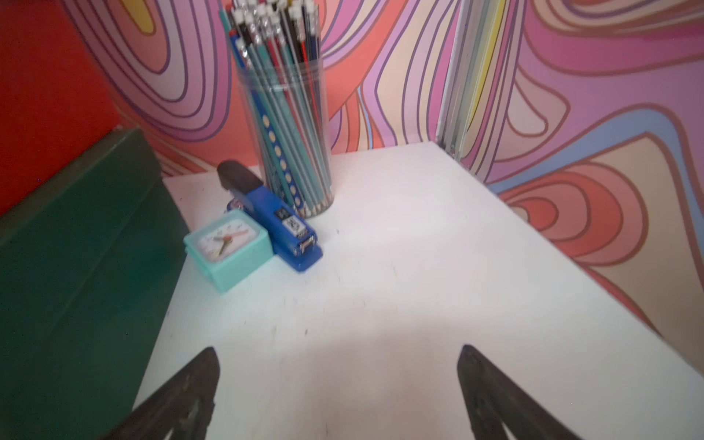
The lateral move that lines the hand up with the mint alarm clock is 104 millimetres to the left.
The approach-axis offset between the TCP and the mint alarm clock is 127 millimetres.
